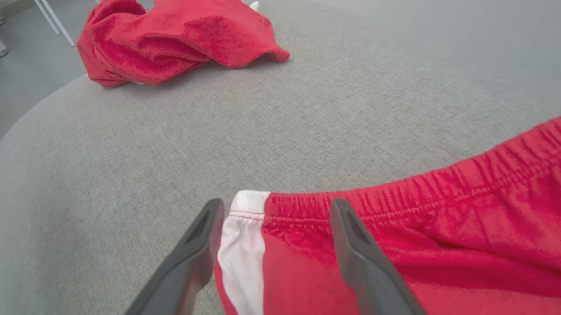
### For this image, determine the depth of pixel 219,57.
The camera is 27.2 cm from pixel 219,57.

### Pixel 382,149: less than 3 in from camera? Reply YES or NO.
NO.

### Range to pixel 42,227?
The depth is 20.2 cm.

